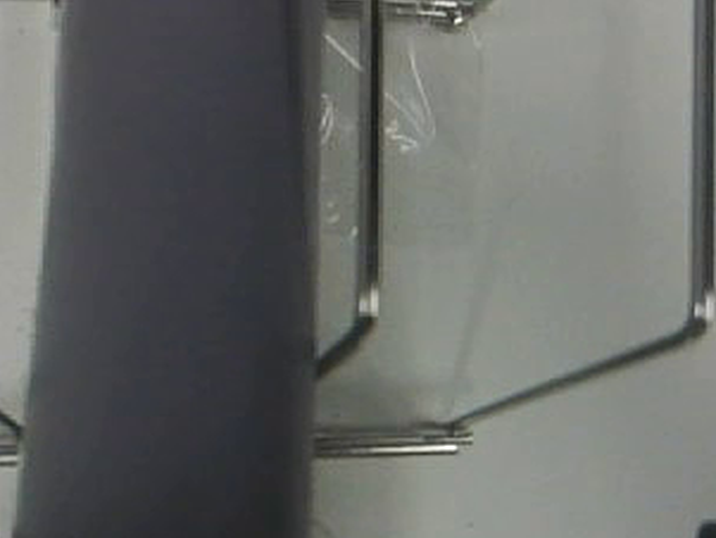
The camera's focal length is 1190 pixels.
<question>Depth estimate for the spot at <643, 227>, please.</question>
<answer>8.8 inches.</answer>
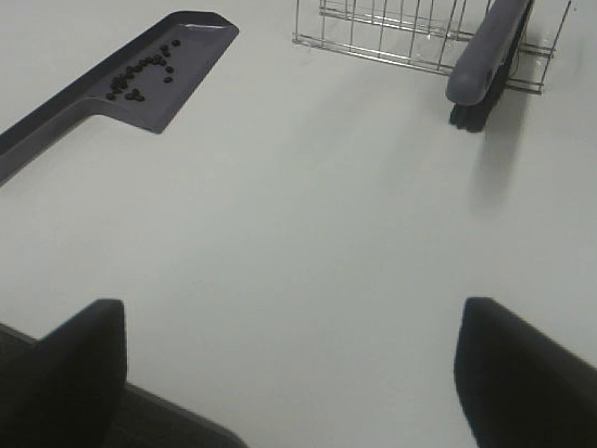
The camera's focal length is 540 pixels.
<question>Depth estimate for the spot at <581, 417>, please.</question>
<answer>3.1 inches.</answer>
